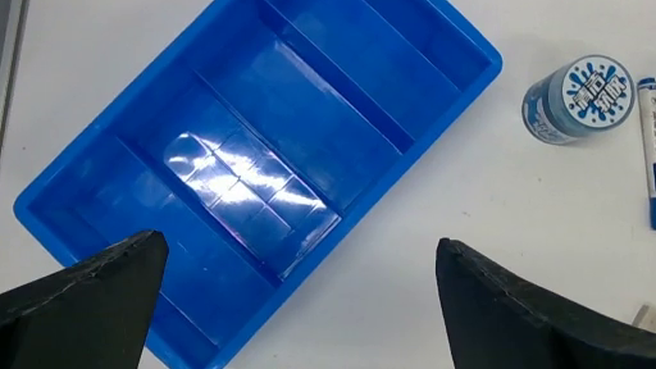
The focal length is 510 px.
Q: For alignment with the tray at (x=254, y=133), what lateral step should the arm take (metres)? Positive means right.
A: -0.054
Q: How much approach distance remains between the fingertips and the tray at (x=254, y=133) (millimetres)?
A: 247
